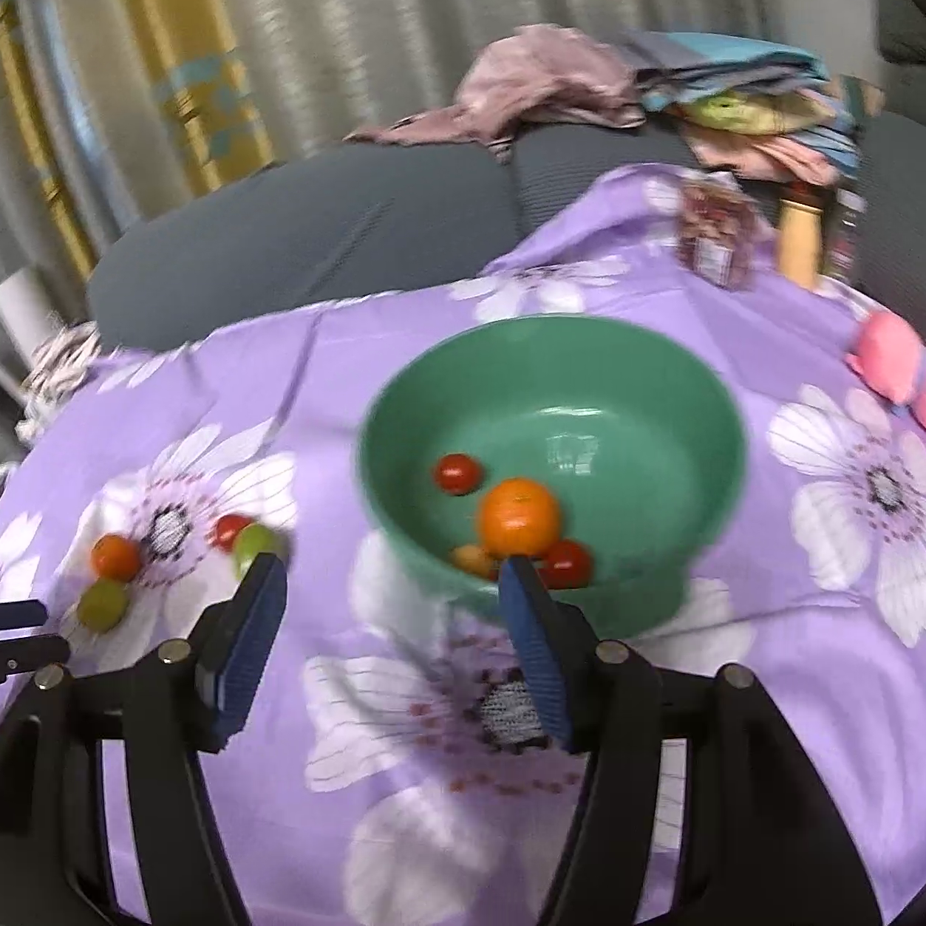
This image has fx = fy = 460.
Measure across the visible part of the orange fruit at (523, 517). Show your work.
True size ≈ 4.5 cm
Edge pixels: (477, 520), (561, 515)
Size in the image = √((561 - 477)² + (520 - 515)²) = 84 px
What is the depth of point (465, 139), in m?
0.516
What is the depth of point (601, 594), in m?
0.142
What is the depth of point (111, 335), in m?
0.696
